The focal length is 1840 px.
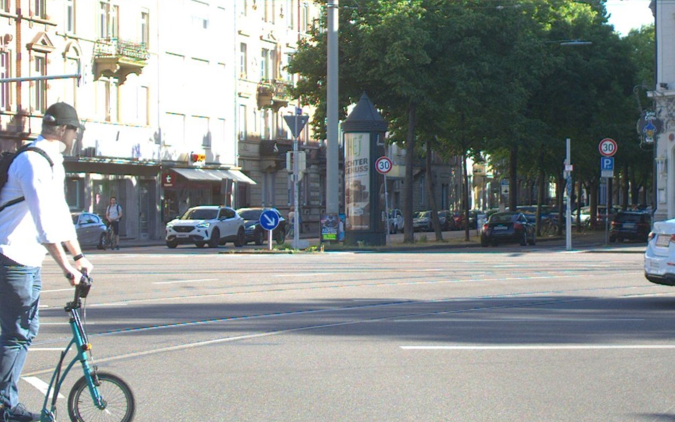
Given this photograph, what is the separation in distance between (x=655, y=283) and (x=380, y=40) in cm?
4729

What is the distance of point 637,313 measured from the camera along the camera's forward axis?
71.0 feet

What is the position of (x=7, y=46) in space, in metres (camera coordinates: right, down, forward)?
(-12.84, -6.35, 71.55)

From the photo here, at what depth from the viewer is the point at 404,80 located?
2666 inches

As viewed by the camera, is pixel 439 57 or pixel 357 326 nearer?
pixel 357 326

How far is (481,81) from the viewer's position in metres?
68.4

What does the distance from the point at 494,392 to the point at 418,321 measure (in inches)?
256

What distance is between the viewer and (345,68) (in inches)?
2429

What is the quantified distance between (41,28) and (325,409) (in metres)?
63.0

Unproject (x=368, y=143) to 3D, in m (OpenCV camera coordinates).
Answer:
(1.11, -2.39, 65.21)

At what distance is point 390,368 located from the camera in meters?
15.1

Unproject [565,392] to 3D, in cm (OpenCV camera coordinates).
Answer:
(168, 133, 1357)

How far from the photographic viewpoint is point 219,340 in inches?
688

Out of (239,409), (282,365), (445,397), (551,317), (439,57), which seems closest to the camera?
(239,409)

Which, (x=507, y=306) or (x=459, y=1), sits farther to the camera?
(x=459, y=1)

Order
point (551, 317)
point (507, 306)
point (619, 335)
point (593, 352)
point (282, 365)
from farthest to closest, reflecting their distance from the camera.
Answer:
point (507, 306), point (551, 317), point (619, 335), point (593, 352), point (282, 365)

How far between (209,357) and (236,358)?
23cm

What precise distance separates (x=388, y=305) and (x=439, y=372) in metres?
8.25

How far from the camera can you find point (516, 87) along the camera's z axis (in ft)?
227

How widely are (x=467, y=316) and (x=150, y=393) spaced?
27.3 feet

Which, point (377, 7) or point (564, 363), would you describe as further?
point (377, 7)

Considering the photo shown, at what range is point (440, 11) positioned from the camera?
68366 mm

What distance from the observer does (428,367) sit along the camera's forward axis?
1532cm
